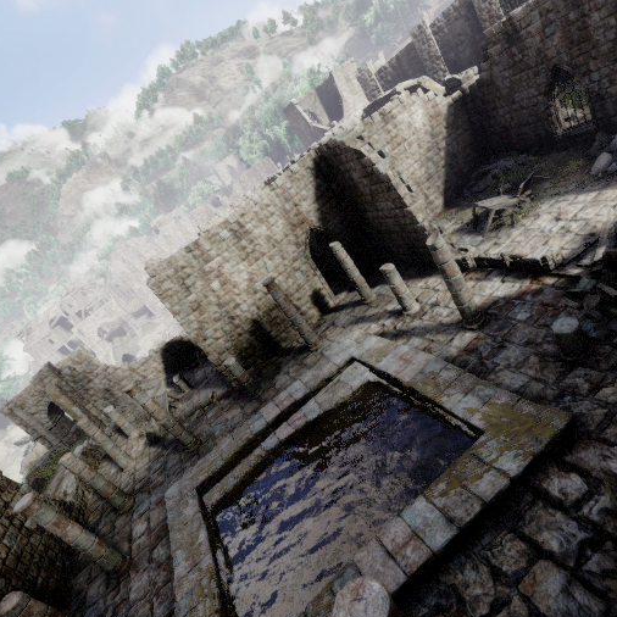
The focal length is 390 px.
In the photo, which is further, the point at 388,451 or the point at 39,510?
the point at 39,510

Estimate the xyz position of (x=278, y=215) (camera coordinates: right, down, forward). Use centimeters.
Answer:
(-144, -455, 1970)

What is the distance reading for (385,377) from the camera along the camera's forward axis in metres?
12.8

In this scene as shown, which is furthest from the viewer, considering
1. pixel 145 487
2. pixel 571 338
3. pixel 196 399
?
pixel 196 399

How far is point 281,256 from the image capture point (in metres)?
20.0

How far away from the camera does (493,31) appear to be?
18.9 m

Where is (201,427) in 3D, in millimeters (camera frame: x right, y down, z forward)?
(-4985, 5641, 18288)

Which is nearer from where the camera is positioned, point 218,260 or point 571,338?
point 571,338

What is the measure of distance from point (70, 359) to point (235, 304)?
22.6 m

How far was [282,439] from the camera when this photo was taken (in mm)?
14124

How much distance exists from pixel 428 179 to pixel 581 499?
19267mm

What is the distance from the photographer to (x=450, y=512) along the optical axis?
7488 mm

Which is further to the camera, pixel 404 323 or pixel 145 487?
pixel 145 487

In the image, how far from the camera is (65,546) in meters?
15.4

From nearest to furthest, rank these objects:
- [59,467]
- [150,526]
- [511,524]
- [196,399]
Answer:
[511,524] < [150,526] < [196,399] < [59,467]

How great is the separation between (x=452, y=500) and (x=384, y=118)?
63.1ft

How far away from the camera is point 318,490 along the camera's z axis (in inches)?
433

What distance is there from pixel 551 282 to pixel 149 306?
60417 mm

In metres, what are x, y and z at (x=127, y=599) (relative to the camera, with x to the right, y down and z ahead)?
(-5.50, 8.88, 11.64)

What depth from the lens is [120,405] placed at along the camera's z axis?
85.8 feet

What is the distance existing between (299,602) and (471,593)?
4.11m

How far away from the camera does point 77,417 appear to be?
25.2 m

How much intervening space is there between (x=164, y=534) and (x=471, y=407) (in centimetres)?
1115
